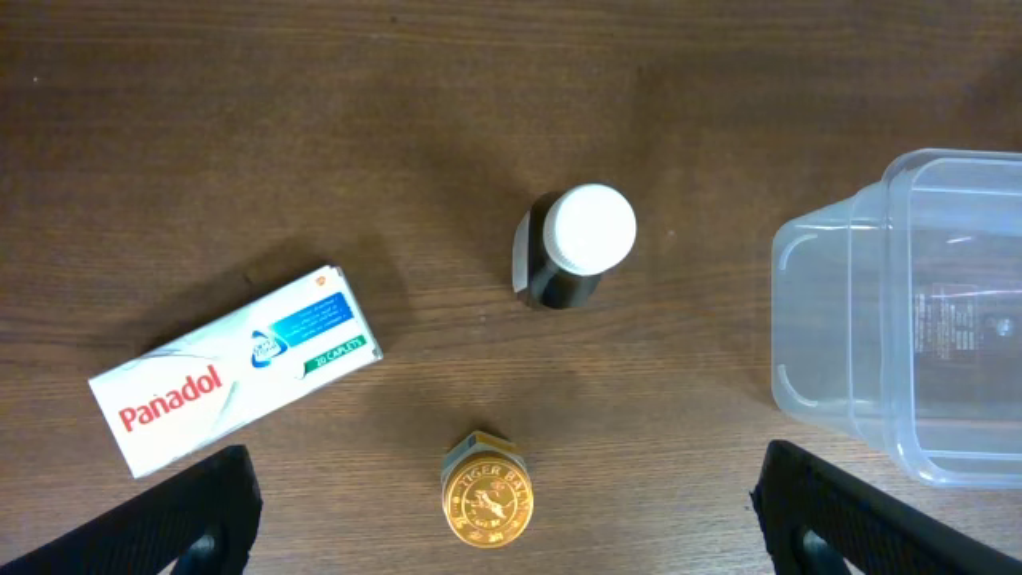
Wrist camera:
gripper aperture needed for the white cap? approx. 3.2 cm
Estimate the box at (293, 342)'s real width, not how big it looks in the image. approx. 4.7 cm
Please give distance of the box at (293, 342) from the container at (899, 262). approx. 26.5 cm
